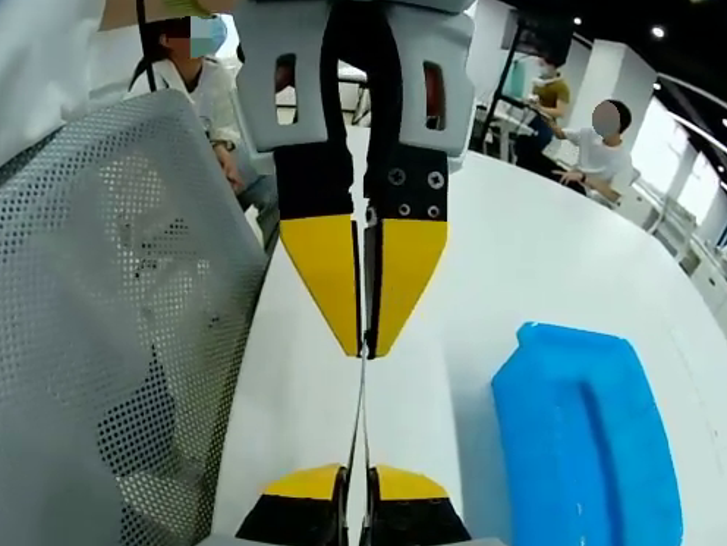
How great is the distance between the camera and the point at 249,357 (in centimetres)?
17.0

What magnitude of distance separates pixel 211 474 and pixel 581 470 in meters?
0.242

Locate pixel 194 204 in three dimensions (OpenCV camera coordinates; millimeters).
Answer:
(-109, -48, 178)

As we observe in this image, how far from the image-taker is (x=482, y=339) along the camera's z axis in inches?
8.48

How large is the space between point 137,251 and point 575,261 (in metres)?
0.466

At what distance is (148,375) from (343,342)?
0.428ft

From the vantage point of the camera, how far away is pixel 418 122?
86 mm

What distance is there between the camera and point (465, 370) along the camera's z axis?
0.191 metres

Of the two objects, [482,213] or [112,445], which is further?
[482,213]

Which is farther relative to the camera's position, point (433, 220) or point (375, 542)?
point (433, 220)

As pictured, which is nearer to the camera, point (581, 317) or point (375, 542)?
point (375, 542)

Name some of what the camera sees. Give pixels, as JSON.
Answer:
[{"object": "tweezers", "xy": [361, 388]}]

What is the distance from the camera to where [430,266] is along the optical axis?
0.093 meters

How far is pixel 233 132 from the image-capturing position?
80.6 centimetres

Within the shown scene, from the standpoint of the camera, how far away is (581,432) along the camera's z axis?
160mm

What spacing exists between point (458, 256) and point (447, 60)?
22.4 cm

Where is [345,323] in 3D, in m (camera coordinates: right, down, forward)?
(-0.006, 0.015, 0.093)

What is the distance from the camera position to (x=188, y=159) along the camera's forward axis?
6.64 inches
